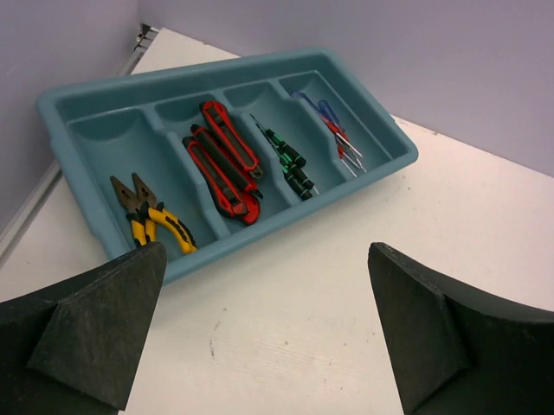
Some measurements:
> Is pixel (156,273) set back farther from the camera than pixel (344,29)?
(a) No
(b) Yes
(a) No
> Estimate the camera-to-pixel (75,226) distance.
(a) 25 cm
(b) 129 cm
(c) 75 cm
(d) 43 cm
(d) 43 cm
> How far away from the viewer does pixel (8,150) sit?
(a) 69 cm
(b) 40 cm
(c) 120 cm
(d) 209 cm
(b) 40 cm
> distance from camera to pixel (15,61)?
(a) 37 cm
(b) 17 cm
(a) 37 cm
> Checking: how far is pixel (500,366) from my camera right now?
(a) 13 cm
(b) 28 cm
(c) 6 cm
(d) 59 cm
(c) 6 cm
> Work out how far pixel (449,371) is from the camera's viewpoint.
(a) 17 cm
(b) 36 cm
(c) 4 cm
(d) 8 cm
(d) 8 cm
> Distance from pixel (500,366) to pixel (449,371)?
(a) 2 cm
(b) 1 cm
(a) 2 cm
